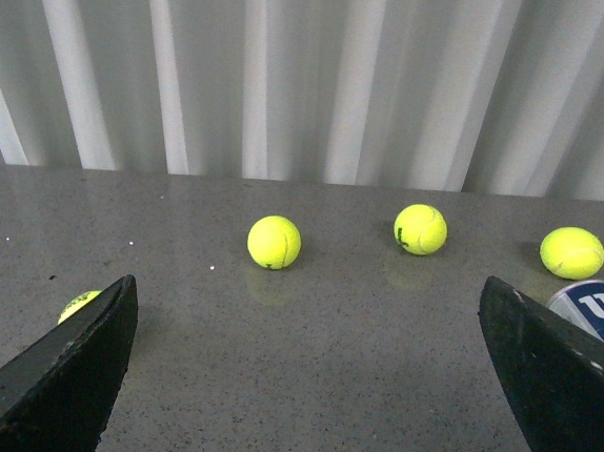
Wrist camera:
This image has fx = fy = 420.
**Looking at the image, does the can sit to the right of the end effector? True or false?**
True.

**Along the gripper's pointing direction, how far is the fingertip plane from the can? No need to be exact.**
17 cm.

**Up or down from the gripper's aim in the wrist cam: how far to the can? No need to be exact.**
Down 16 cm.

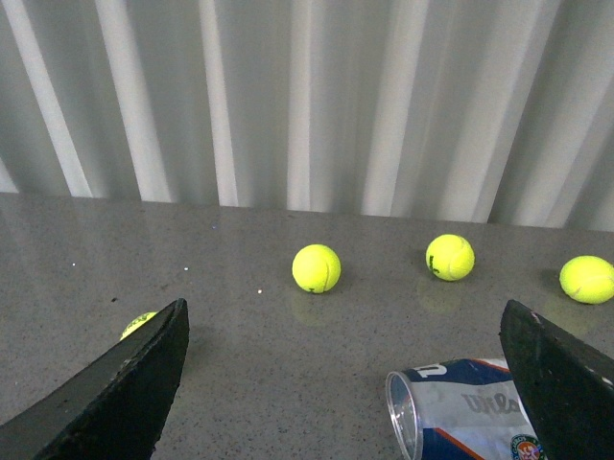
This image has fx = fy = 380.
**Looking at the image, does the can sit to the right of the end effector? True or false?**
True.

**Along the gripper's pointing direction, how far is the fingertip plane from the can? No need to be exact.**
11 cm.

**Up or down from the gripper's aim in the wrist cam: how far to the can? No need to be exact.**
Down 19 cm.

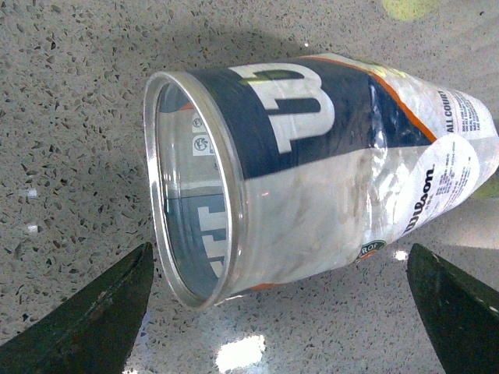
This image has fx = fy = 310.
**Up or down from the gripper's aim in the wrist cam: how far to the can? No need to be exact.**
Up 3 cm.

